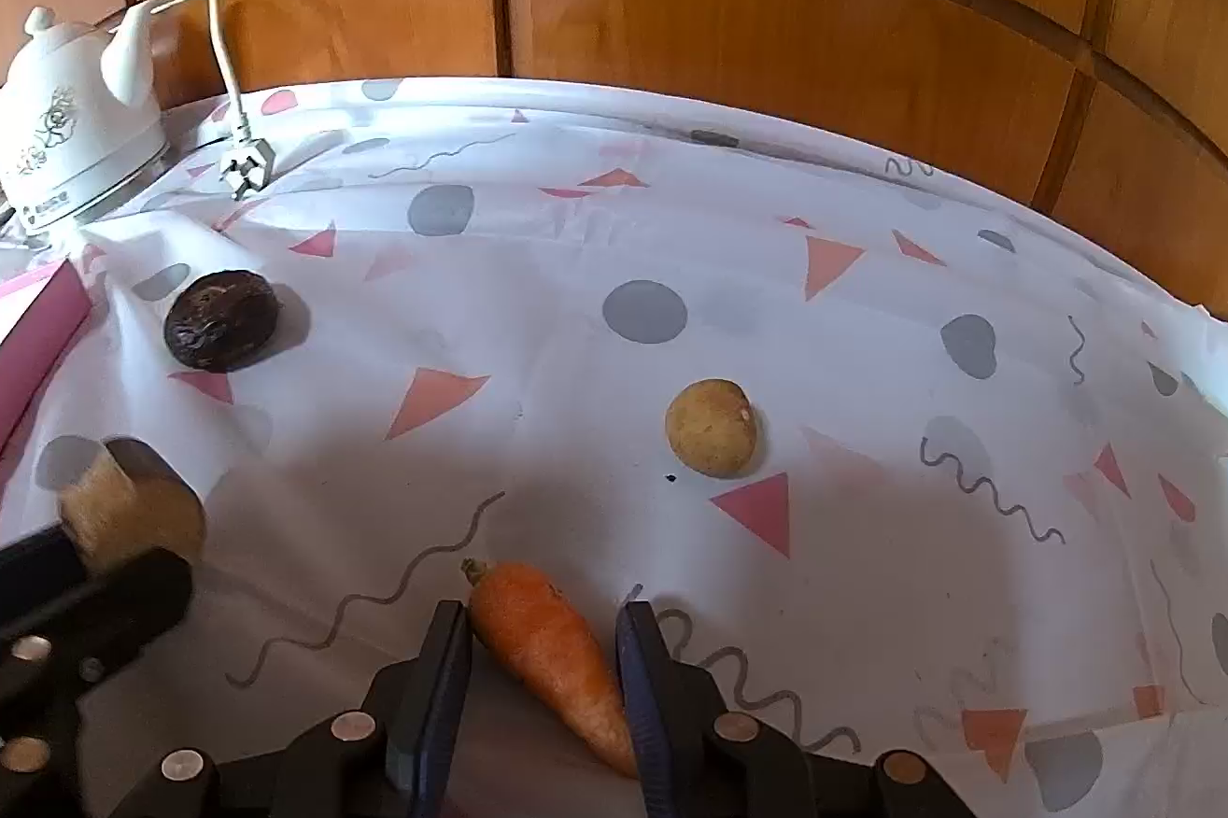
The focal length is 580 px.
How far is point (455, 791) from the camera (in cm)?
10.3
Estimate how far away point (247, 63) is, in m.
0.342
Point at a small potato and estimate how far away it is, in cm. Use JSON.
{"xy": [707, 425], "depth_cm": 15.0}
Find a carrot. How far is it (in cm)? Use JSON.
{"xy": [526, 623], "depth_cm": 11.1}
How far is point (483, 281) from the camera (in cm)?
21.1
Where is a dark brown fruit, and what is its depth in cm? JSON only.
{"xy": [225, 316], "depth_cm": 16.9}
